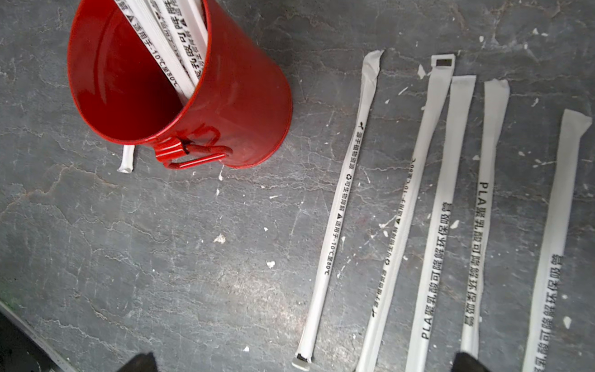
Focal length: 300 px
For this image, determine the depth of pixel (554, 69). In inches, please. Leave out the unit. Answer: 7.7
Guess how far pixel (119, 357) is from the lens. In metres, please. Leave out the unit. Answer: 0.305
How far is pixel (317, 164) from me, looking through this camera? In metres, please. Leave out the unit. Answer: 0.245
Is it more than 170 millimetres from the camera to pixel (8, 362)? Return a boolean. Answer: true
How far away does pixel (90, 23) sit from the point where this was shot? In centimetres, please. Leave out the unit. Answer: 18.0
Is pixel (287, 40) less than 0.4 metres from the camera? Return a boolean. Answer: true
